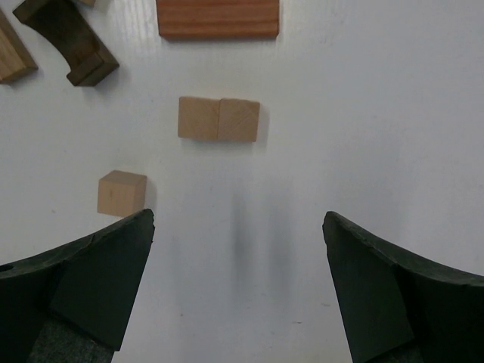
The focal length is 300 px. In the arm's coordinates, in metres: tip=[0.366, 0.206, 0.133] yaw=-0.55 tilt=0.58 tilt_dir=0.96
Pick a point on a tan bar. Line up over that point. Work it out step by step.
Tan bar: at (215, 117)
Where the gripper would land: (237, 161)
Error right in the picture: about -0.017 m
Error up in the picture: about 0.041 m
Picture right, in the arm's axes = (cos(yaw), sin(yaw)) = (cos(-0.55), sin(-0.55)) = (0.853, -0.523)
Picture up, in the arm's axes = (-sin(yaw), cos(yaw)) = (0.523, 0.853)
Move = error right * picture right + error up * picture up = -0.017 * (0.853, -0.523) + 0.041 * (0.523, 0.853) = (0.007, 0.044) m
Goal = tip + move = (0.366, 0.206) + (0.007, 0.044) = (0.373, 0.250) m
Length of the move = sqrt(0.007^2 + 0.044^2) = 0.045 m
Lined up before moving (within 0.02 m)? 0.045 >= 0.02, so no
